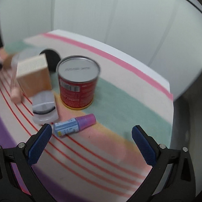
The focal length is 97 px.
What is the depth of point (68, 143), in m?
0.119
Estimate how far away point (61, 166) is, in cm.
9.9
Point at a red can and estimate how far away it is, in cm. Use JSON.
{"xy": [78, 84], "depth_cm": 10.3}
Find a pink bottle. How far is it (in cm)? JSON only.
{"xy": [15, 94], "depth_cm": 12.3}
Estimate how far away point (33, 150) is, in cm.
6.4
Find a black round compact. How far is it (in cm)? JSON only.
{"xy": [52, 59], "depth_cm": 17.6}
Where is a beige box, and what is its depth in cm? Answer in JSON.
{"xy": [33, 78], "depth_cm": 12.8}
